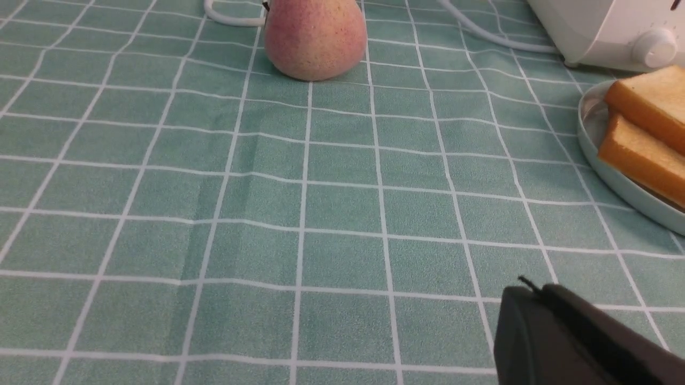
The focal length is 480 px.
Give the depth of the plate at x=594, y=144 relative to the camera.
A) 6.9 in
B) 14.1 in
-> B
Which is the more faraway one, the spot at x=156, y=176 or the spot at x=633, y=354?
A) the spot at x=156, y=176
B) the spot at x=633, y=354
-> A
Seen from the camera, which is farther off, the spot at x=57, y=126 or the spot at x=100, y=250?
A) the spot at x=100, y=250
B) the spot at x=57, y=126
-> B
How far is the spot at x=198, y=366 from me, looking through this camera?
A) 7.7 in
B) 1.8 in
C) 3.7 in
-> A
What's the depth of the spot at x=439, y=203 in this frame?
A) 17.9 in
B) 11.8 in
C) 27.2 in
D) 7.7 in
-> B
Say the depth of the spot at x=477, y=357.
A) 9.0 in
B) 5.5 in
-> A
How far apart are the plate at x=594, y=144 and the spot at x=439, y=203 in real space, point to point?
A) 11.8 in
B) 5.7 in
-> B
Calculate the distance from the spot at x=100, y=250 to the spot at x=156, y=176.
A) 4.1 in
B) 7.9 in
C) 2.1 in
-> C
